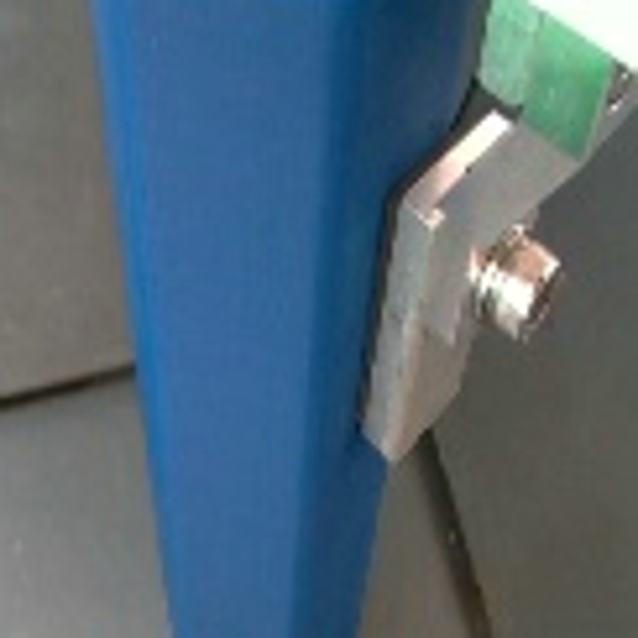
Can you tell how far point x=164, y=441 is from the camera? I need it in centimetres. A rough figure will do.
14 centimetres.
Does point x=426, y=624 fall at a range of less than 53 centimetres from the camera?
Yes.
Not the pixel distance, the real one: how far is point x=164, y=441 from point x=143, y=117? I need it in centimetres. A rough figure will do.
5 centimetres.
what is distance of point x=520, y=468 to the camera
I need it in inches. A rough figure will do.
10 inches.
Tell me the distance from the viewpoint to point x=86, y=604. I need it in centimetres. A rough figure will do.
25 centimetres.
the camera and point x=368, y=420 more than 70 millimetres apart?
Yes.
